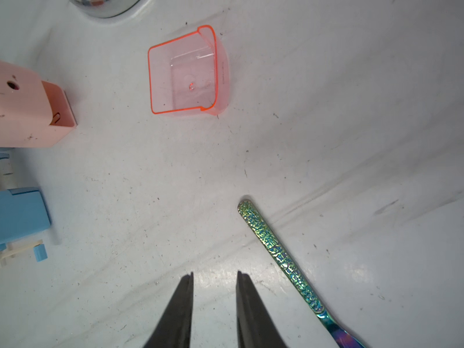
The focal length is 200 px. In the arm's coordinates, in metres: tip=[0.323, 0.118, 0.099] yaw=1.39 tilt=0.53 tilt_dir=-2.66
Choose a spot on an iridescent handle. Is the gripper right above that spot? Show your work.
Iridescent handle: pixel (249, 212)
Going straight down, the gripper lands at: (248, 229)
Gap right in the image: about 0.001 m
Gap up in the image: about 0.016 m
Image right, in the arm's axes = (cos(yaw), sin(yaw)) = (cos(1.39), sin(1.39)) = (0.180, 0.984)
Image up, in the arm's axes = (-sin(yaw), cos(yaw)) = (-0.984, 0.180)
Move = gap right * image right + gap up * image up = 0.001 * (0.180, 0.984) + 0.016 * (-0.984, 0.180) = (-0.016, 0.004) m
New position = tip + move = (0.323, 0.118) + (-0.016, 0.004) = (0.307, 0.122) m
Length of the move = sqrt((-0.016)^2 + 0.004^2) = 0.016 m
Lined up (within 0.02 m)? 0.016 < 0.02, so yes
